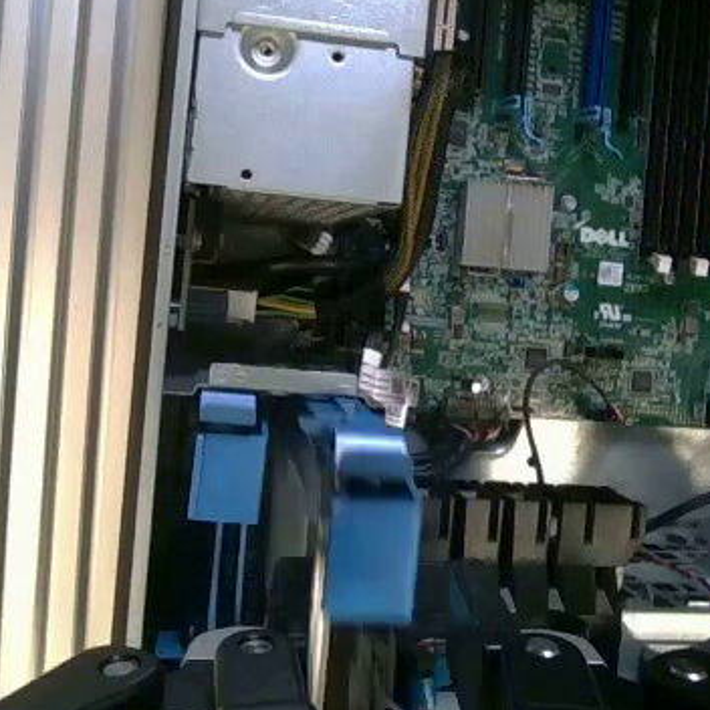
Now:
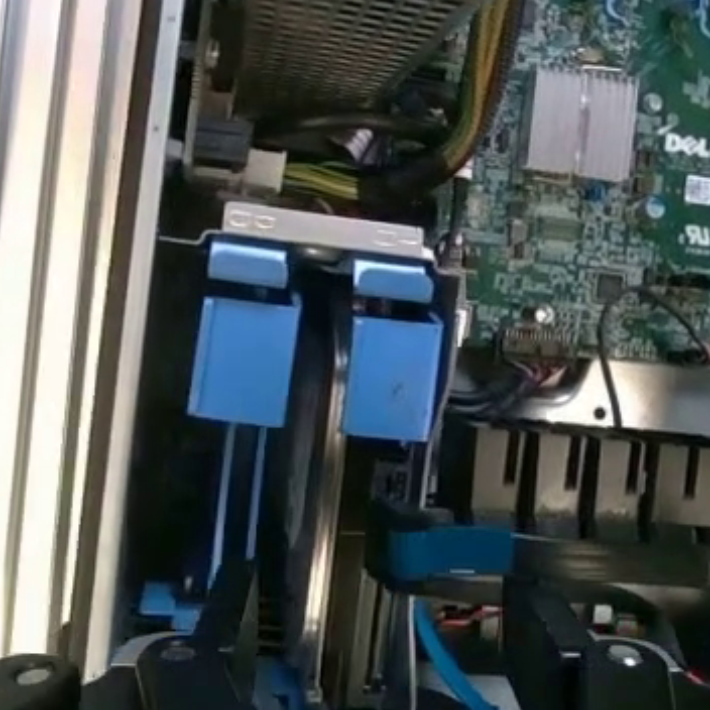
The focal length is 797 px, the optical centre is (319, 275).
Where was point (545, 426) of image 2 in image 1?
[475, 488]
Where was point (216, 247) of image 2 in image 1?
[205, 396]
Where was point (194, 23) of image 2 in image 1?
[184, 221]
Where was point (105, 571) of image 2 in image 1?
[133, 639]
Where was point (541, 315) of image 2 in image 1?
[477, 387]
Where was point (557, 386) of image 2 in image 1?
[495, 441]
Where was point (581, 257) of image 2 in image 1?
[511, 334]
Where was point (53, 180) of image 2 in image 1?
[66, 284]
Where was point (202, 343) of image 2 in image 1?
[197, 468]
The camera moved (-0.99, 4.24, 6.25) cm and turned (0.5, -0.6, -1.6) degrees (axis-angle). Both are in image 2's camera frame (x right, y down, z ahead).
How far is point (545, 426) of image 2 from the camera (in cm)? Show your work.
In image 1: (475, 488)
Lens distortion: small
Corrected for the turn = (475, 488) rotated by (-0.5, 0.6, 1.6) degrees = (478, 500)
Disparity in y = 500 − 426 = 74 px
Pixels from centre = 500 − 275 = 225 px
Depth = (focal length × move down − pixels from centre × move ahead) ÷ disparity = (797 × 4.24 − 225 × 6.25) ÷ 74 = (3379.28 − 1406.25) ÷ 74 = 1973.03 ÷ 74 = 26.7 cm
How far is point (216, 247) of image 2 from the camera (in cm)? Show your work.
In image 1: (205, 396)
Lens distortion: small
Corrected for the turn = (205, 396) rotated by (-0.5, 0.6, 1.6) degrees = (210, 400)
Disparity in y = 400 − 247 = 153 px
Pixels from centre = 400 − 275 = 125 px
Depth = (focal length × move down − pixels from centre × move ahead) ÷ disparity = (797 × 4.24 − 125 × 6.25) ÷ 153 = (3379.28 − 781.25) ÷ 153 = 2598.03 ÷ 153 = 17.0 cm
